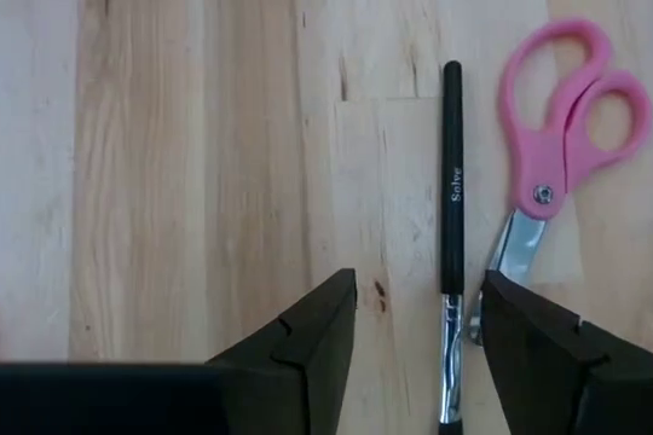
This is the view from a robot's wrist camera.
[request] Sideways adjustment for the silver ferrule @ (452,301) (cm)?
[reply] 1.4 cm right
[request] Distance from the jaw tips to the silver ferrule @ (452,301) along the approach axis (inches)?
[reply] 0.7 in
